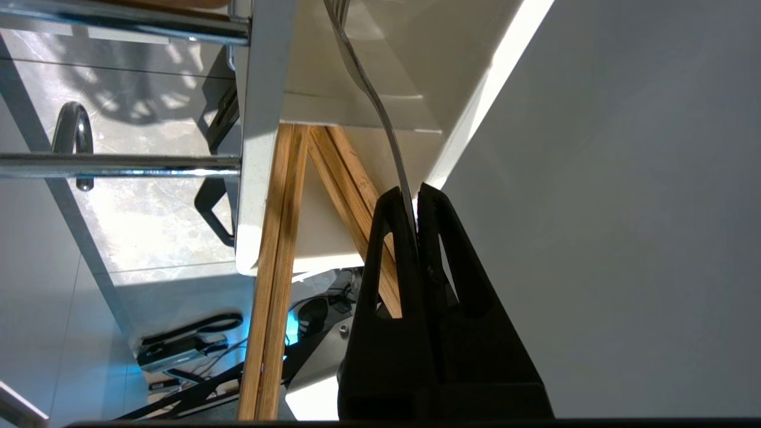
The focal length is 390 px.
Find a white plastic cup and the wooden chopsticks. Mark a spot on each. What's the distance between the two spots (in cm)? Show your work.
White plastic cup: at (261, 148), depth ≈ 12.4 cm
Wooden chopsticks: at (279, 237), depth ≈ 17.1 cm
Difference in the image plane ≈ 3.1 cm
Depth difference = 17.1 - 12.4 = 4.7 cm
Total distance = sqrt(difference in the image plane^2 + depth difference^2) = sqrt(3.1^2 + 4.7^2) = 5.6 cm
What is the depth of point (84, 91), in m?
0.686
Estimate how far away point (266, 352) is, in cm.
15.8
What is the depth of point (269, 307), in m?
0.164
